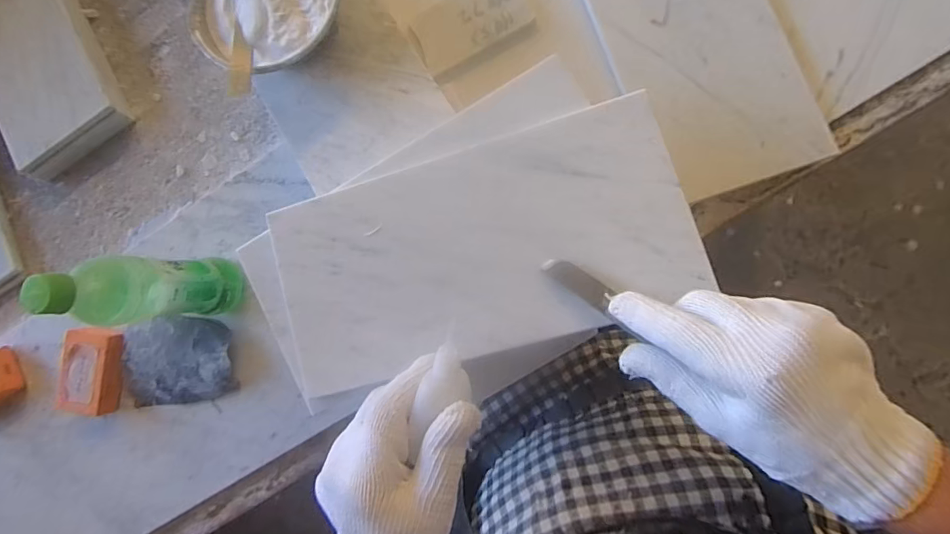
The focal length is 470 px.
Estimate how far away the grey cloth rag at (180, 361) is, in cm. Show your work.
Opposite edges: (122, 359), (232, 360)
Real size ~ 12.4 cm
Size in pixels = sqrt((232 - 122)**2 + (360 - 359)**2) = 110 px
Depth = focal length * real size / size in pixels = 470 * 12.4 / 110 = 53.0 cm
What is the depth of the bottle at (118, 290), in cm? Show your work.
Opposite edges: (20, 290), (245, 290)
Real size ~ 20.4 cm
Size in pixels = 245 - 20 = 225 px
Depth = focal length * real size / size in pixels = 470 * 20.4 / 225 = 42.6 cm
